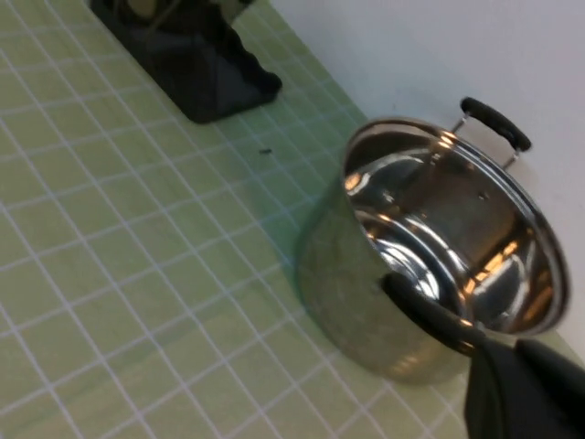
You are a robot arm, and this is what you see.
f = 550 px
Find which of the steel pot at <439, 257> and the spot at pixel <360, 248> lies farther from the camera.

steel pot at <439, 257>

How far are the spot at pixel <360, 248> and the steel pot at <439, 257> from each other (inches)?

7.8

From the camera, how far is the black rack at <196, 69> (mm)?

610

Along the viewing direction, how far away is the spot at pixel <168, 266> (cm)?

46.5

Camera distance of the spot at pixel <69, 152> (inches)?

19.1

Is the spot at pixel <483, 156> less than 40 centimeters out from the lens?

No.

